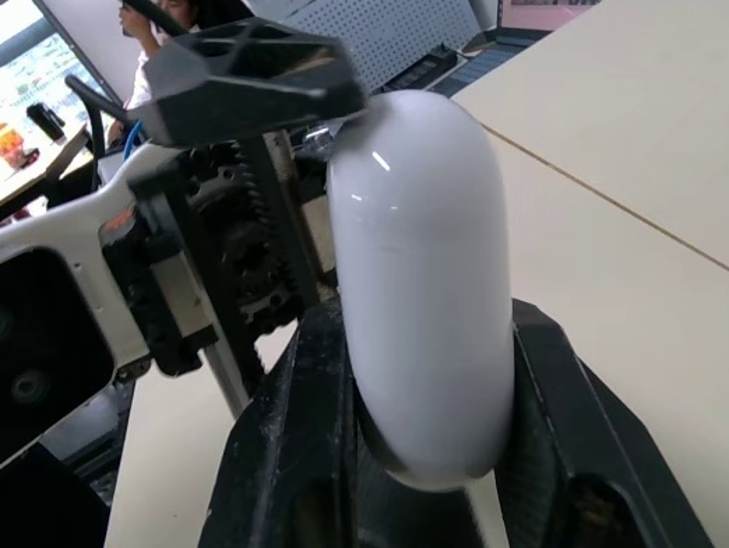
Is the camera closer to the point at (219, 207) than to the point at (527, 344)? Format: JSON
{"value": false}
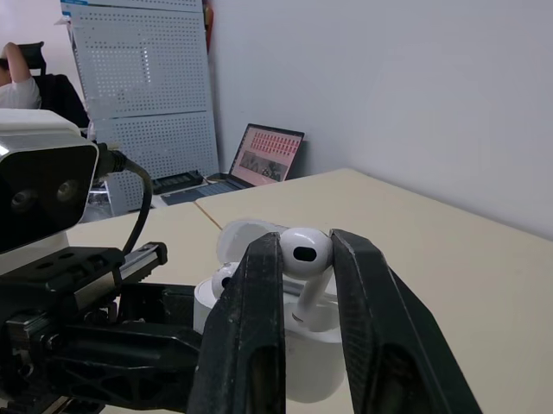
Is the camera closer to the point at (155, 401) than to the point at (88, 14)? Format: JSON
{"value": true}
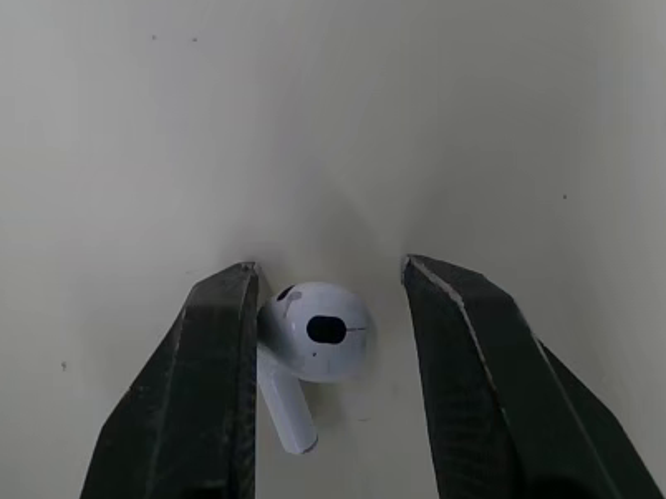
Is the camera closer to the point at (98, 229) than to the point at (569, 400)? Format: JSON
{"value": false}
